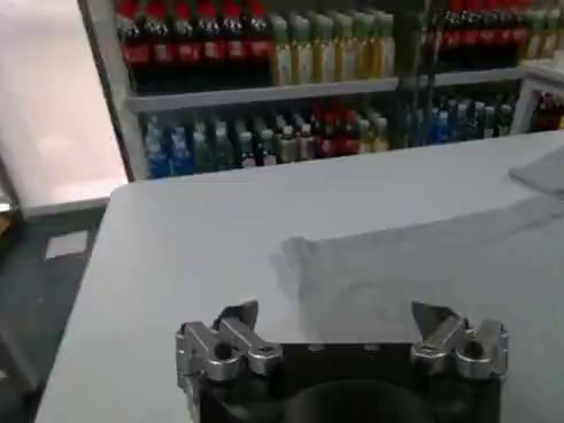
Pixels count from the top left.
Please determine whether the point at x=87, y=98 is closer to the camera than the point at x=278, y=309. Return JSON.
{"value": false}
Tell which is farther away: the point at x=452, y=243 or the point at x=535, y=324. Return JSON.
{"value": "point at x=452, y=243"}
please estimate depth for the point at x=68, y=271
I need it in centimeters. No need to be exact. Return JSON.
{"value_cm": 160}
Find the real distance, not the image one, between the point at x=452, y=243 and the point at x=87, y=98. I need it in centimeters. No need to be exact. Return JSON.
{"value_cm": 173}
In terms of depth, which comes first from the camera: the point at x=443, y=102 or the point at x=528, y=193? Return JSON.
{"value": "point at x=528, y=193"}
